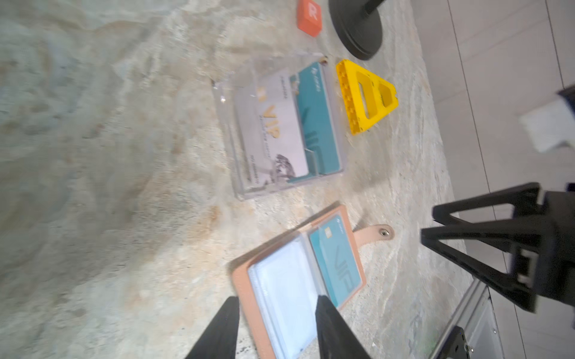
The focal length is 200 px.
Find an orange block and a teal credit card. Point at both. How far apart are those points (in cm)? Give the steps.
Orange block: at (314, 16), depth ~ 26.1 cm
Teal credit card: at (330, 241), depth ~ 23.9 cm
Difference in the image plane ~ 26.9 cm
Depth difference = 26.1 - 23.9 = 2.2 cm
Total distance = sqrt(difference in the image plane**2 + depth difference**2) = sqrt(26.9**2 + 2.2**2) = 27.0 cm
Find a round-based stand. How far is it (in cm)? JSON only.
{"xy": [356, 20], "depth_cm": 31.3}
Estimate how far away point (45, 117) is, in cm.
12.5
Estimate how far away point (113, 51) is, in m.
0.148
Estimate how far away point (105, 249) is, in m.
0.134
